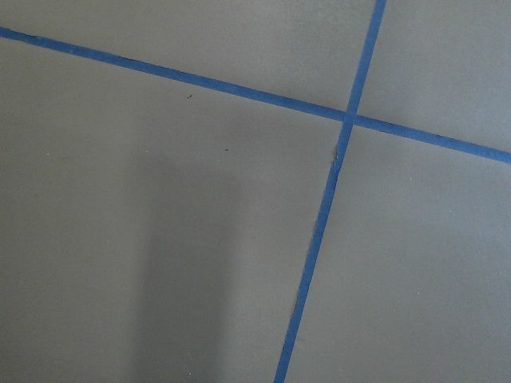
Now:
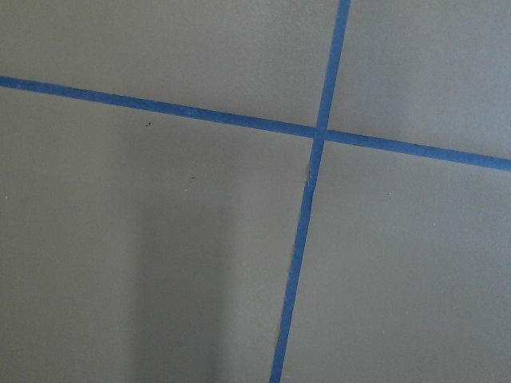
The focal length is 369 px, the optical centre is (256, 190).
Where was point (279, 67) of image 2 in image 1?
[316, 53]
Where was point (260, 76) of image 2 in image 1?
[298, 61]
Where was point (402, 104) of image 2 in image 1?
[428, 96]
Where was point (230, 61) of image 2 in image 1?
[271, 44]
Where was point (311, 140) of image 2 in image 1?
[341, 123]
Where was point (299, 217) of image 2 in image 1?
[323, 195]
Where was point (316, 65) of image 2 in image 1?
[351, 54]
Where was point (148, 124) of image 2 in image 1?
[189, 96]
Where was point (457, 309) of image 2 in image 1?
[466, 294]
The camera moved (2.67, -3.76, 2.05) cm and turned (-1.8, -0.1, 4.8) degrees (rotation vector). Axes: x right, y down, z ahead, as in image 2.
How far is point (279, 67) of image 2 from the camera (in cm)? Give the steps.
Same point in image 1: (316, 53)
Lens distortion: small
Corrected for the turn = (316, 53) rotated by (1.8, 0.1, -4.8) degrees = (305, 35)
Shift in y = 35 - 67 = -32 px
Pixels from centre = 35 - 190 = -155 px
Depth = (focal length * move down - pixels from centre * move ahead) / shift = (369 * (-3.76) - (-155) * 2.05) / (-32) = (-1387.44 - (-317.75)) / (-32) = -1069.69 / (-32) = 33.4 cm
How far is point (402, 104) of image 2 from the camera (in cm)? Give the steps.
Same point in image 1: (428, 96)
Lens distortion: small
Corrected for the turn = (428, 96) rotated by (1.8, 0.1, -4.8) degrees = (421, 69)
Shift in y = 69 - 104 = -35 px
Pixels from centre = 69 - 190 = -121 px
Depth = (focal length * move down - pixels from centre * move ahead) / shift = (369 * (-3.76) - (-121) * 2.05) / (-35) = (-1387.44 - (-248.05)) / (-35) = -1139.39 / (-35) = 32.6 cm
